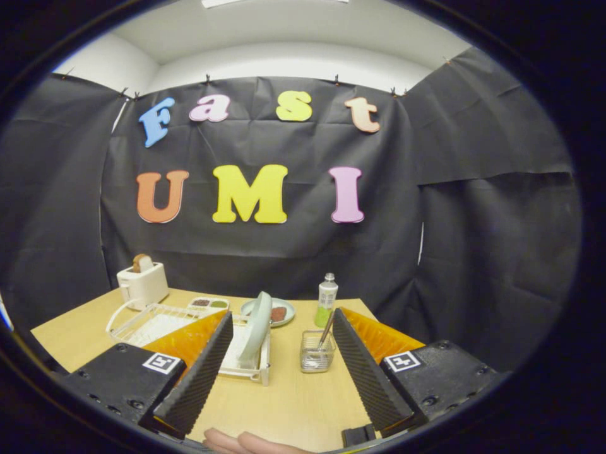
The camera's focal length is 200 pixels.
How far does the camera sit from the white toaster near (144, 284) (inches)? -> About 20.0 inches.
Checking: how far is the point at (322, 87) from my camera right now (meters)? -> Around 0.880 meters.
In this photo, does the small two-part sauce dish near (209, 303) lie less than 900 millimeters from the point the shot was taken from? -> Yes
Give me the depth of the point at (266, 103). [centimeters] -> The camera is 83.8 centimeters from the point at (266, 103).
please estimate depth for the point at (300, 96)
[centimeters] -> Close to 86.3 centimeters.
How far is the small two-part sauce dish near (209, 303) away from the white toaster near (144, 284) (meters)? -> They're about 0.267 meters apart.
